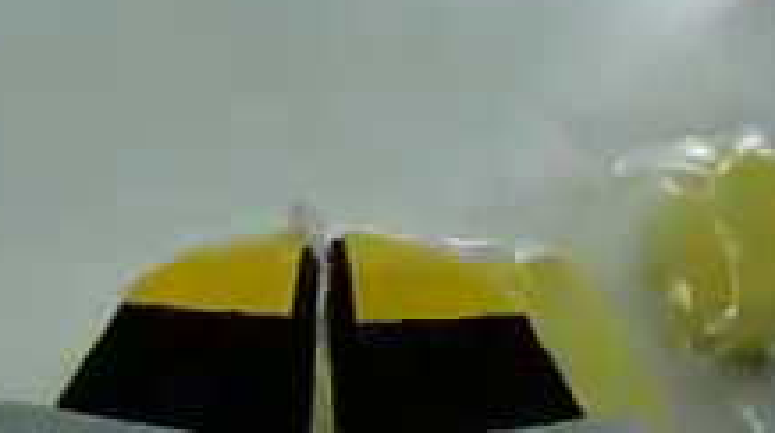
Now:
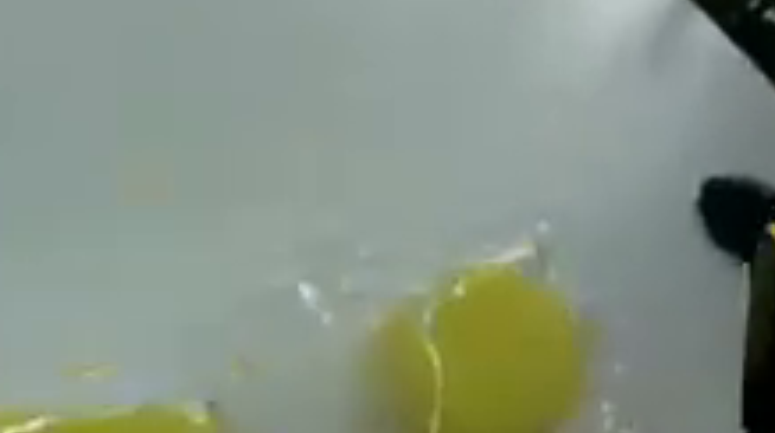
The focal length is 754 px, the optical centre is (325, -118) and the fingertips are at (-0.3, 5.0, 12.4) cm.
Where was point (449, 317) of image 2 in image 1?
[725, 193]
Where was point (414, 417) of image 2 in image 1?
[708, 292]
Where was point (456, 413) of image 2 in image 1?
[745, 283]
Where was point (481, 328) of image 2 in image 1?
[752, 203]
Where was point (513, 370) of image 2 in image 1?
out of view
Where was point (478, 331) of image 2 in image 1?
[749, 206]
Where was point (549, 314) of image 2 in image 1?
out of view
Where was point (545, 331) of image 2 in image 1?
out of view
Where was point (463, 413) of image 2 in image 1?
[757, 282]
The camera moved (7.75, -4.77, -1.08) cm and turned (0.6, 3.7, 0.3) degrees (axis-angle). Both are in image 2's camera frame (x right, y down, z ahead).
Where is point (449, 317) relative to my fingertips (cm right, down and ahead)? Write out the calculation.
In image 1: (725, 193)
Lens distortion: too large to triangulate
Depth by eye ≈ 23.0 cm
Right of the camera ≈ 4.3 cm
Down from the camera ≈ 15.3 cm
From the fingertips = (right, down, depth) - fingertips = (4.3, 15.3, 23.0) - (-0.3, 5.0, 12.4) = (4.6, 10.3, 10.6) cm
Would closing now pinch that exact spot? no
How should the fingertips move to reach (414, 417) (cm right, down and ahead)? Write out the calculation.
In image 1: (708, 292)
Lens distortion: too large to triangulate
Depth by eye ≈ 20.3 cm
Right of the camera ≈ 2.9 cm
Down from the camera ≈ 17.8 cm
From the fingertips = (right, down, depth) - fingertips = (2.9, 17.8, 20.3) - (-0.3, 5.0, 12.4) = (3.2, 12.8, 7.9) cm
Would closing now pinch that exact spot? no
